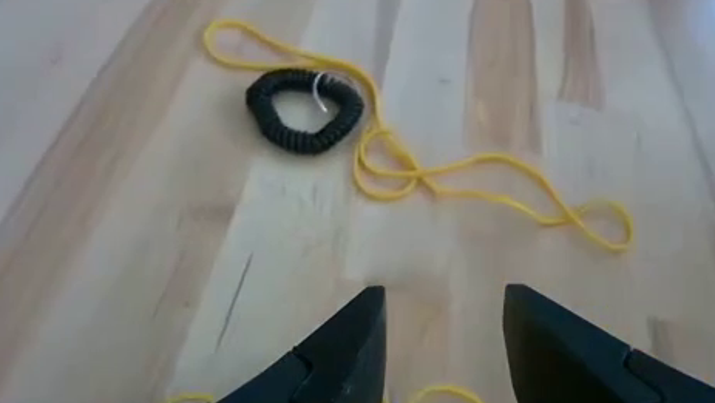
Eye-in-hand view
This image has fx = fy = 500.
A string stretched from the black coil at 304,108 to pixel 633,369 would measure 7.9 inches.
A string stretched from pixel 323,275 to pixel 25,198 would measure 4.4 inches.
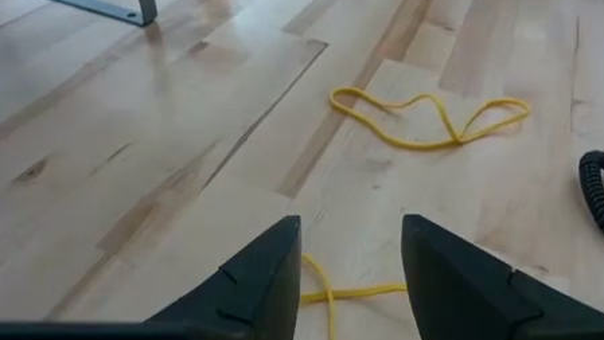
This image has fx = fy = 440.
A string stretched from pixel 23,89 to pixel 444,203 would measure 10.5 inches.
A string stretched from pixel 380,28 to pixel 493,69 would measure 3.8 inches.
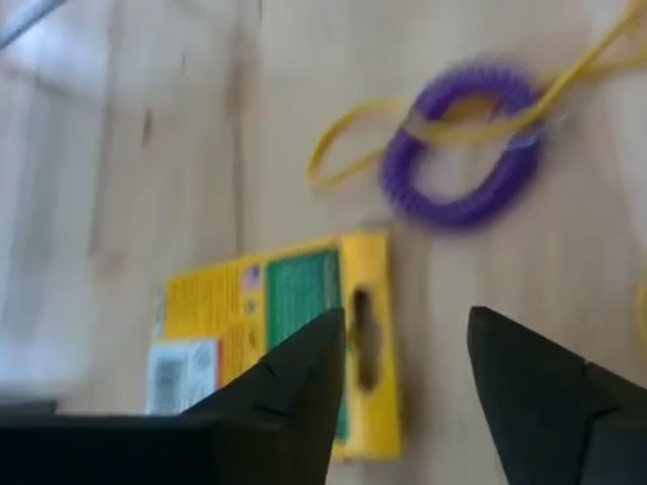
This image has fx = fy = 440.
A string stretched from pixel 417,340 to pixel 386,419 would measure 1.0 inches.
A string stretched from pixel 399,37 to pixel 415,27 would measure 0.3 inches.
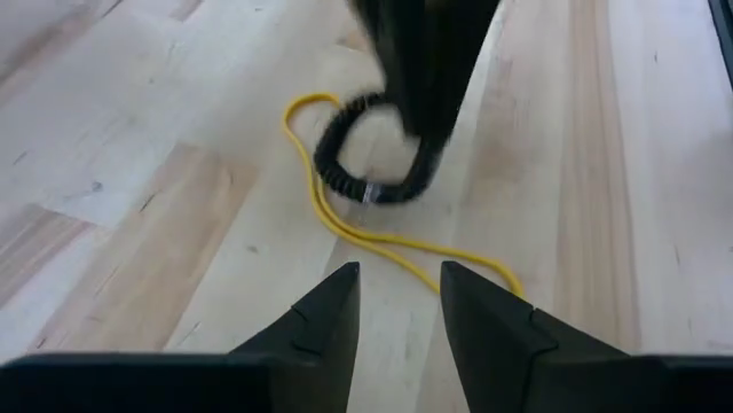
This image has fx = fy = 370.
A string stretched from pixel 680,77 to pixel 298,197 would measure 8.9 inches.
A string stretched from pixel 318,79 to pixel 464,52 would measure 3.8 inches.
